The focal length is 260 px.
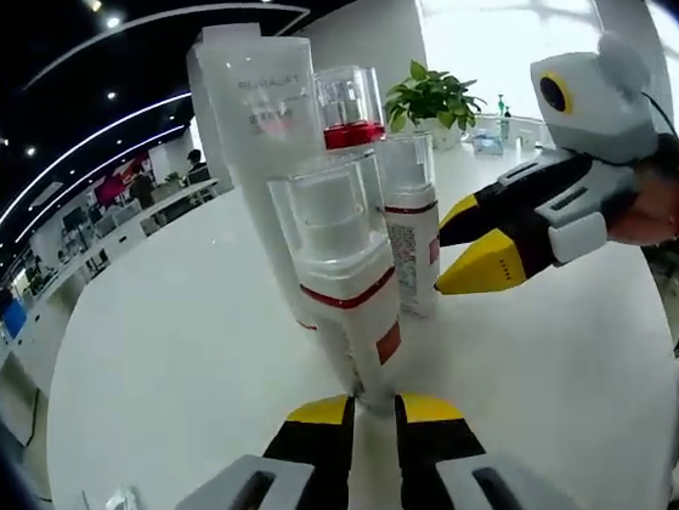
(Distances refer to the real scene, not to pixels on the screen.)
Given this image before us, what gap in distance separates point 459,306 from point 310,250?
0.443 feet

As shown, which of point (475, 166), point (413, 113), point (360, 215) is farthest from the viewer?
point (413, 113)

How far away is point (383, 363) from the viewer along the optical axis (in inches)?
4.06

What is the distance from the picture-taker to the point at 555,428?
0.070m

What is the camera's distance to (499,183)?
15.4cm

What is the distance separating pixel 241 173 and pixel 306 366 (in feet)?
0.395

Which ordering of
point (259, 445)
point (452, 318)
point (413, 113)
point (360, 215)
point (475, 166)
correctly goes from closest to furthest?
point (360, 215)
point (259, 445)
point (452, 318)
point (475, 166)
point (413, 113)

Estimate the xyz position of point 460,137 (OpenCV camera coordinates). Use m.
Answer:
(0.504, -0.520, 0.935)

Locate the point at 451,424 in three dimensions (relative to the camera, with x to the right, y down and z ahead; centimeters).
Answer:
(3.8, 5.9, 6.9)

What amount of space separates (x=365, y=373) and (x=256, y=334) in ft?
0.387

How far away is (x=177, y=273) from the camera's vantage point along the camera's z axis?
13.63 inches

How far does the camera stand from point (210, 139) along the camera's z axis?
227.3 centimetres

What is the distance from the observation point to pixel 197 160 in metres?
3.186

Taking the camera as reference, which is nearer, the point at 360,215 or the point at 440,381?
the point at 360,215

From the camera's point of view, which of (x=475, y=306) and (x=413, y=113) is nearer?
(x=475, y=306)

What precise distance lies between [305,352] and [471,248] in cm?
12.4

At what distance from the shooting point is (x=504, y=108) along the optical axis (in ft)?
2.855

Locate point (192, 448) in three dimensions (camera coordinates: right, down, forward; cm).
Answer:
(-9.8, 11.5, 10.6)

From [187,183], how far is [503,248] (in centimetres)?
394.0

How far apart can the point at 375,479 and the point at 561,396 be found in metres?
0.109

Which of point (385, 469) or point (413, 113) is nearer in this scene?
point (385, 469)

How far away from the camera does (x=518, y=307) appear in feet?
0.491

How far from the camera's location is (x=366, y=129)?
5.35 inches
